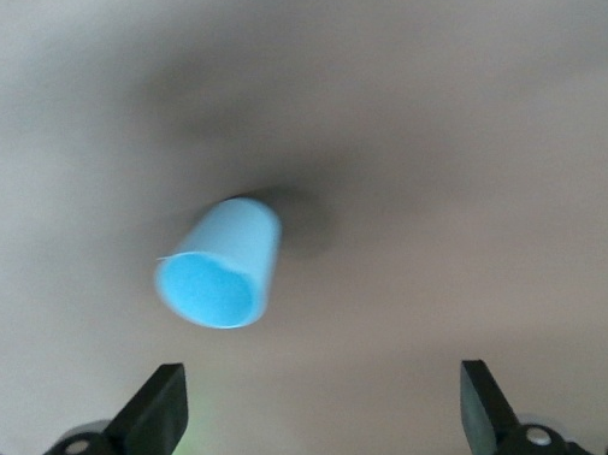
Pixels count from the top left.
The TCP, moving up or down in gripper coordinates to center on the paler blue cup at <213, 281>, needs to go 1.0 in down.
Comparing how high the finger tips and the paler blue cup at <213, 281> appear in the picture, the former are lower.
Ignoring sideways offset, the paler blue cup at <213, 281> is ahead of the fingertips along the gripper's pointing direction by 7.5 in.
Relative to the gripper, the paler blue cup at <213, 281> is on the left.
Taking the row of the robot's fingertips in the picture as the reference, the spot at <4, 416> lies below it.
